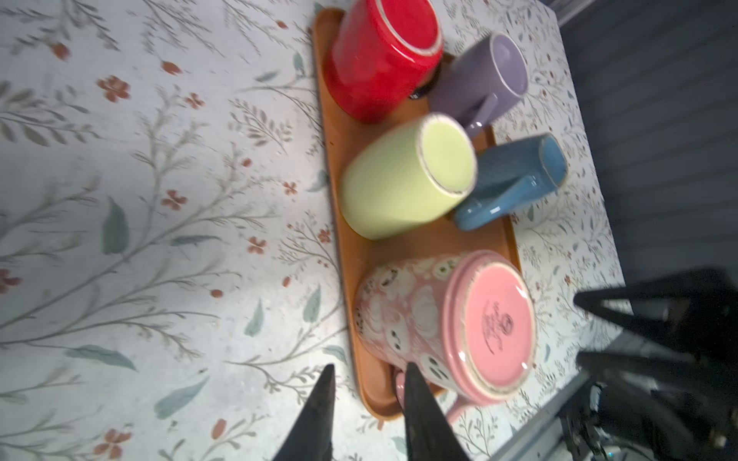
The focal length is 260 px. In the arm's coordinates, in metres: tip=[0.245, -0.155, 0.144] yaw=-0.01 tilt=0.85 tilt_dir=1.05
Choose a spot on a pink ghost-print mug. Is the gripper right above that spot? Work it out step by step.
Pink ghost-print mug: pixel (444, 314)
Going straight down, the gripper lands at: (285, 337)
Gap right in the image ≈ 0.060 m
Gap up in the image ≈ 0.020 m
Image right, in the arm's axes = (cos(yaw), sin(yaw)) = (cos(-0.01), sin(-0.01)) = (1.000, -0.010)
Image up, in the arm's axes = (-sin(yaw), cos(yaw)) = (0.010, 1.000)
Move = gap right × image right + gap up × image up = 0.060 × (1.000, -0.010) + 0.020 × (0.010, 1.000) = (0.060, 0.019) m
Goal = tip + move = (0.245, -0.155) + (0.060, 0.019) = (0.305, -0.136) m
Length of the move = √(0.060² + 0.019²) = 0.063 m
Lined up (within 0.02 m)? 0.063 ≥ 0.02, so no
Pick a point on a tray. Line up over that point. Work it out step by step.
Tray: pixel (349, 135)
Going straight down, the gripper lands at: (285, 337)
Gap right in the image ≈ 0.049 m
Gap up in the image ≈ 0.181 m
Image right, in the arm's axes = (cos(yaw), sin(yaw)) = (cos(-0.01), sin(-0.01)) = (1.000, -0.010)
Image up, in the arm's axes = (-sin(yaw), cos(yaw)) = (0.010, 1.000)
Move = gap right × image right + gap up × image up = 0.049 × (1.000, -0.010) + 0.181 × (0.010, 1.000) = (0.051, 0.181) m
Goal = tip + move = (0.245, -0.155) + (0.051, 0.181) = (0.296, 0.026) m
Length of the move = √(0.051² + 0.181²) = 0.188 m
Lined up to begin with (within 0.02 m)? 0.188 ≥ 0.02, so no
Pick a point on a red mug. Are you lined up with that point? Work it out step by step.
Red mug: pixel (385, 52)
Going straight down, the gripper lands at: (285, 337)
Gap right in the image ≈ 0.043 m
Gap up in the image ≈ 0.204 m
Image right, in the arm's axes = (cos(yaw), sin(yaw)) = (cos(-0.01), sin(-0.01)) = (1.000, -0.010)
Image up, in the arm's axes = (-sin(yaw), cos(yaw)) = (0.010, 1.000)
Move = gap right × image right + gap up × image up = 0.043 × (1.000, -0.010) + 0.204 × (0.010, 1.000) = (0.045, 0.204) m
Goal = tip + move = (0.245, -0.155) + (0.045, 0.204) = (0.290, 0.049) m
Length of the move = √(0.045² + 0.204²) = 0.209 m
Lined up (within 0.02 m)? 0.209 ≥ 0.02, so no
